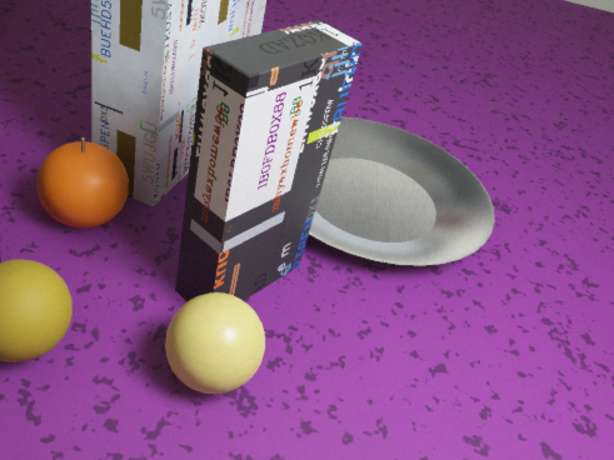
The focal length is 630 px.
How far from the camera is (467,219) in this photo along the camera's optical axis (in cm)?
53.4

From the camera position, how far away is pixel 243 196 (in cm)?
35.2

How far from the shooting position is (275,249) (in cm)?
41.9

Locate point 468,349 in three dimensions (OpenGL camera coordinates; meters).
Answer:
(0.110, -0.082, -0.438)

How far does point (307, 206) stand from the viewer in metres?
0.42

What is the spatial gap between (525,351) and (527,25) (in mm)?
718

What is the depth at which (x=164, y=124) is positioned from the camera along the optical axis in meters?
0.44

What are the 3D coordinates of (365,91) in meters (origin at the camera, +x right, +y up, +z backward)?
(0.066, 0.156, -0.709)

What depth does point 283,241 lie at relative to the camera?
421 mm

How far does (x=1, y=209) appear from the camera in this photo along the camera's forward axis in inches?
17.48

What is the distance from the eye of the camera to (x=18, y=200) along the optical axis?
0.45m

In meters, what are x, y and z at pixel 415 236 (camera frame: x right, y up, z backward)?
(0.088, -0.005, -0.516)

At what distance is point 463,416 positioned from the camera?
15.49 inches
